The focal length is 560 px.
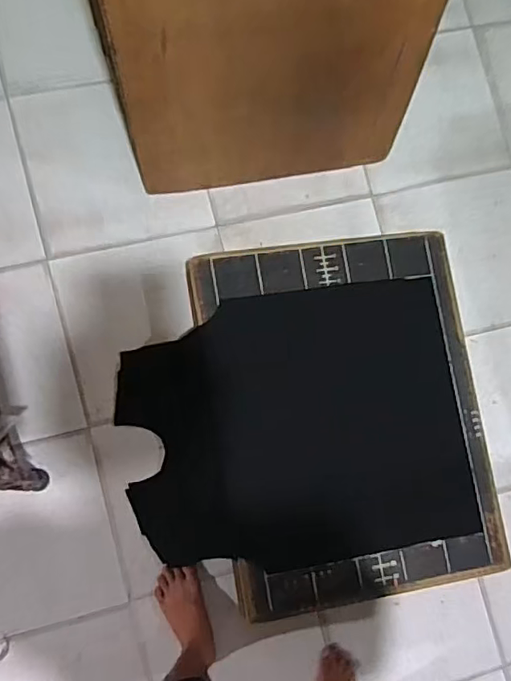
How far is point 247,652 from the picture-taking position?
1142 millimetres

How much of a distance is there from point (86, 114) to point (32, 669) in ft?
4.115

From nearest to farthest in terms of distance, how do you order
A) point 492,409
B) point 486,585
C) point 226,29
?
point 226,29, point 486,585, point 492,409

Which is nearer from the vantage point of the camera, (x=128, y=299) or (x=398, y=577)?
(x=398, y=577)

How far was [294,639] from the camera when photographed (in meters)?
1.161

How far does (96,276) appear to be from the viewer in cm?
137.1

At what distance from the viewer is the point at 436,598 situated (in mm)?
1216

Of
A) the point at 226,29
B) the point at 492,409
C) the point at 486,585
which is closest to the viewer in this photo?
the point at 226,29

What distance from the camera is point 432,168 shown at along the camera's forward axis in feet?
5.219

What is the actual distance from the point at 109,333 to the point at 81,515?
1.375ft

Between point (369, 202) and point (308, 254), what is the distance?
0.898 ft

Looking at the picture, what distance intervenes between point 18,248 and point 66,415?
40.1 cm

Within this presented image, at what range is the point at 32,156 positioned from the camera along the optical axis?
4.608 ft

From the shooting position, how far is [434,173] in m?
1.589

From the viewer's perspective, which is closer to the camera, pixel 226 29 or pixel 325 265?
pixel 226 29

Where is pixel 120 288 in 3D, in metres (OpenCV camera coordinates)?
(-0.307, -0.100, 1.364)

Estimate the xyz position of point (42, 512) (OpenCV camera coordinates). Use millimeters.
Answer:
(-468, 394, 1216)

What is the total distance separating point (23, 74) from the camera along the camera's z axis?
147.0cm

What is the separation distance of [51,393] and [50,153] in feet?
1.813

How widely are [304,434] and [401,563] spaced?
1.163 feet

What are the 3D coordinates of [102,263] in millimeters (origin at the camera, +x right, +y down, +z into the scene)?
(-351, -159, 1381)

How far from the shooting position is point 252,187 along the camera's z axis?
1.429 metres
